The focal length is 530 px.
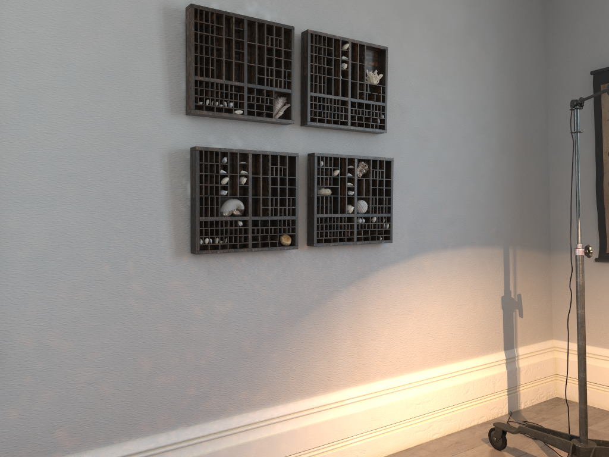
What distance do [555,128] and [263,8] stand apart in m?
2.13

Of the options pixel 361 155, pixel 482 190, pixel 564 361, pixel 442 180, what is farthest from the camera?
pixel 564 361

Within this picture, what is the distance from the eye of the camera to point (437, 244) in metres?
2.84

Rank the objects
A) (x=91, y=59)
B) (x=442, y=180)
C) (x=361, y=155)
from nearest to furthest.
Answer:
1. (x=91, y=59)
2. (x=361, y=155)
3. (x=442, y=180)

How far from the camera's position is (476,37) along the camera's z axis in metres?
3.04

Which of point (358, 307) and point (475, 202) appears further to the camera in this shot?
point (475, 202)

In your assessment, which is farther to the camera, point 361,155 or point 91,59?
point 361,155

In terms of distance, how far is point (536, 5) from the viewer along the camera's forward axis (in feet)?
11.0

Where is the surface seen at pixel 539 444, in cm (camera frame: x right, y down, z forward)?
(118, 110, 266)

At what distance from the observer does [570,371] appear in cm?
328

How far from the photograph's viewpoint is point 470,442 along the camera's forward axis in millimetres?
2698

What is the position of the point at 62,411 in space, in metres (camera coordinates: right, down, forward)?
(-0.83, 0.64, 1.81)

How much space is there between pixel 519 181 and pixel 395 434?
5.57ft

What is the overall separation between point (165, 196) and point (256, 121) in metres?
0.50

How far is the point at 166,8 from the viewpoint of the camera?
203 centimetres

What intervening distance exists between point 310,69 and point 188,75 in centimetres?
57

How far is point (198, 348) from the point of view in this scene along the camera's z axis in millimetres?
2085

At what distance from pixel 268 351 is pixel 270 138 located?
3.00 ft

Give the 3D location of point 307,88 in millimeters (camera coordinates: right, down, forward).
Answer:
(12, -597, 2313)

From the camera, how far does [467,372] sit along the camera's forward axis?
2.92m

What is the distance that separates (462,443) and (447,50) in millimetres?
2086

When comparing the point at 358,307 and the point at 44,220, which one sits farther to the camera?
the point at 358,307

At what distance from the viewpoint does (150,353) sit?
1979 mm
